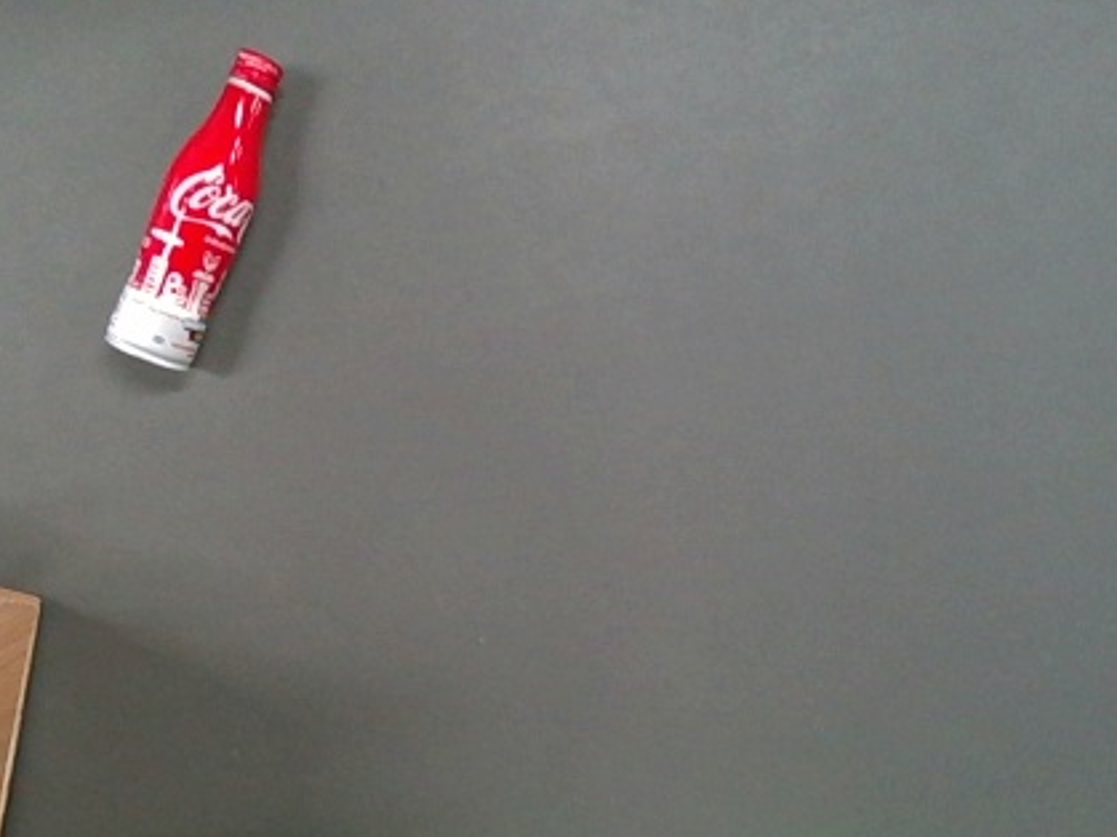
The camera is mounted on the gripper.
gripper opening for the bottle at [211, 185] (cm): 5
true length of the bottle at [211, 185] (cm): 19
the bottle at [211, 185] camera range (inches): 23
